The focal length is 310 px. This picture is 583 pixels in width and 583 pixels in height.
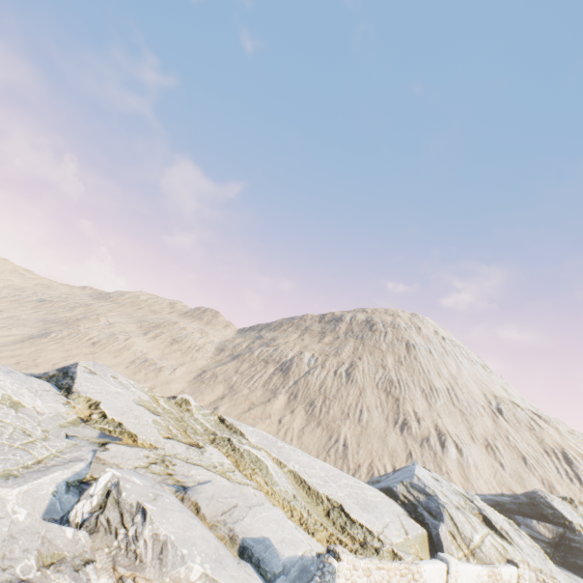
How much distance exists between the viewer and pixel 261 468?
49.2ft

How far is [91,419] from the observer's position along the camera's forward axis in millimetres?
12855

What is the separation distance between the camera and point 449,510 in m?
17.6

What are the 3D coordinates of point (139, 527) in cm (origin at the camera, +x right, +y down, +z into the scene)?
(-336, 528, 665)

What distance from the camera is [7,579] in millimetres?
4710

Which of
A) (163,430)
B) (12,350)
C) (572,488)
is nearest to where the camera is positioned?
(163,430)

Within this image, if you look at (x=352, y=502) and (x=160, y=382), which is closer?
(x=352, y=502)

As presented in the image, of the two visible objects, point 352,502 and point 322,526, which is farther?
point 352,502

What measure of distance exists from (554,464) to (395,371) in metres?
28.3

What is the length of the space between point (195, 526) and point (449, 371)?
75550 millimetres

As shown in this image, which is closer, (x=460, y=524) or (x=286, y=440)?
(x=460, y=524)

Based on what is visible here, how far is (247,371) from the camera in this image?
66.4 metres

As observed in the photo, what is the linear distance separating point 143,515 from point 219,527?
3.18 meters

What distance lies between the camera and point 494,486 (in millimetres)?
41850

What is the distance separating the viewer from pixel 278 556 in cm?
886

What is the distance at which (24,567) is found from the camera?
505 cm

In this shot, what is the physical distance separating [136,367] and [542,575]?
215 feet

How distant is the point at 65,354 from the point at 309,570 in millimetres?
69274

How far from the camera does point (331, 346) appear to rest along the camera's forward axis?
255ft

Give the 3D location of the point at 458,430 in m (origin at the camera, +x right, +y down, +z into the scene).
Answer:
(28.43, 24.36, 52.08)

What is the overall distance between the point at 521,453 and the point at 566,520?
29.4 metres

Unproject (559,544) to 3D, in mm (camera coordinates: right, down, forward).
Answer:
(22180, 21241, 24975)

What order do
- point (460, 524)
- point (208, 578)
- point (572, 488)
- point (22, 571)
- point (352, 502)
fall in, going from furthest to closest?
point (572, 488), point (460, 524), point (352, 502), point (208, 578), point (22, 571)
